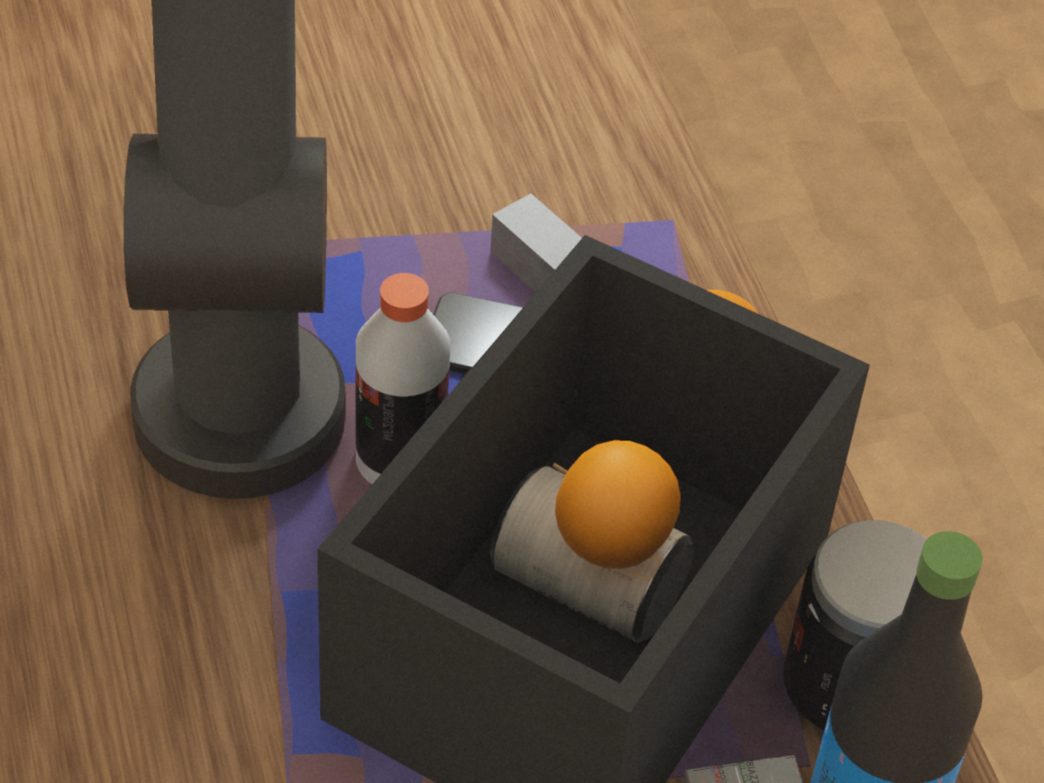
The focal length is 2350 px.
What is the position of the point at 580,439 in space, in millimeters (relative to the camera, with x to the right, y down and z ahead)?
(40, 33, 1595)

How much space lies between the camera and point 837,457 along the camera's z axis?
146.2 centimetres

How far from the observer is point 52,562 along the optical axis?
1509 mm

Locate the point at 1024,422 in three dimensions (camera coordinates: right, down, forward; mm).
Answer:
(576, 35, 2697)

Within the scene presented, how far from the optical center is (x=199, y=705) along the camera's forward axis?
1.443m

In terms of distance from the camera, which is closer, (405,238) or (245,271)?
(245,271)

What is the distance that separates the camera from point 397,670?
4.431 ft

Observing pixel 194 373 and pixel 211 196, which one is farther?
pixel 194 373

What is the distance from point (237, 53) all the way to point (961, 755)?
564mm

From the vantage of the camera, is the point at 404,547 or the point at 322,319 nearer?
the point at 404,547

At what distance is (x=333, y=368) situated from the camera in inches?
62.30

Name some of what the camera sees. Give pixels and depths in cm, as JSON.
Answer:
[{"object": "bottle", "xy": [398, 372], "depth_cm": 147.4}, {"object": "block", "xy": [531, 240], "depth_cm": 166.9}]

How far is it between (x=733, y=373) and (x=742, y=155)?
1.529 meters

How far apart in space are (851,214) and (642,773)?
5.439 feet

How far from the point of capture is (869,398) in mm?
2709

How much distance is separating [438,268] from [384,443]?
21.5 cm

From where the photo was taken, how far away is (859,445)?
8.727 feet

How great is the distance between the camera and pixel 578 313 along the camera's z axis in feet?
4.928
